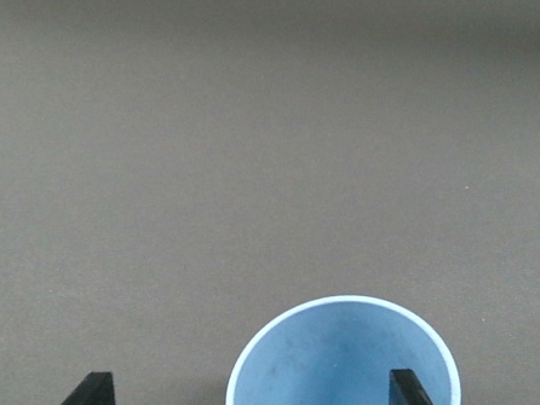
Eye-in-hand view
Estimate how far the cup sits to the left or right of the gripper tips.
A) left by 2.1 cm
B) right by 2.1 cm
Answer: B
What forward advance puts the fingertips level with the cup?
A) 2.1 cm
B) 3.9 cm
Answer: B
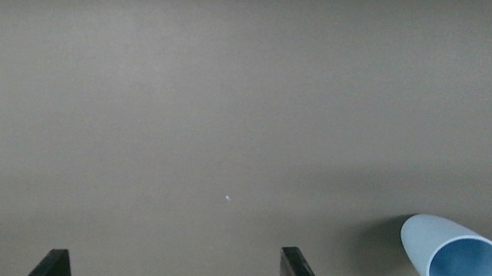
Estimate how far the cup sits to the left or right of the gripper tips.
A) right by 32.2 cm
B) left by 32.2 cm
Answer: A
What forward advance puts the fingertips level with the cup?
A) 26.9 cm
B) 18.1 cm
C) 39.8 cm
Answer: A
